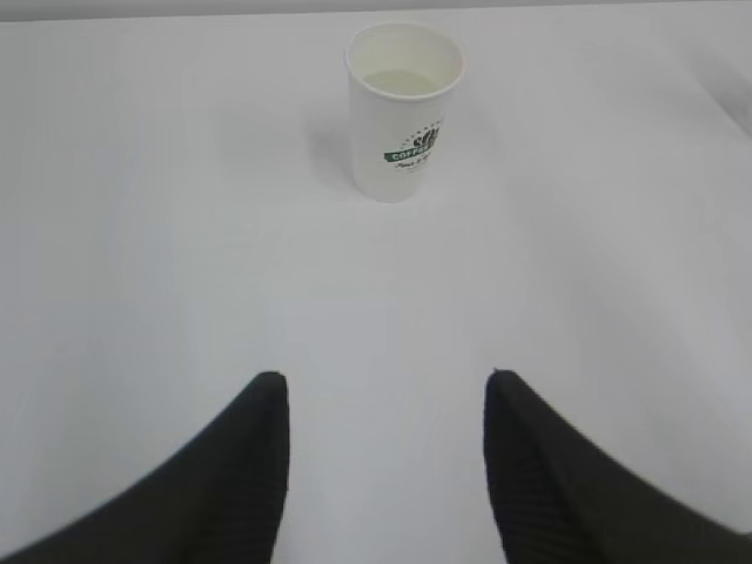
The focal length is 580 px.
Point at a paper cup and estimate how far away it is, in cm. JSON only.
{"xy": [404, 112], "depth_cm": 39.2}
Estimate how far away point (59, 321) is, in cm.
38.8
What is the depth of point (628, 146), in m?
0.554
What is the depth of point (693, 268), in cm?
46.7
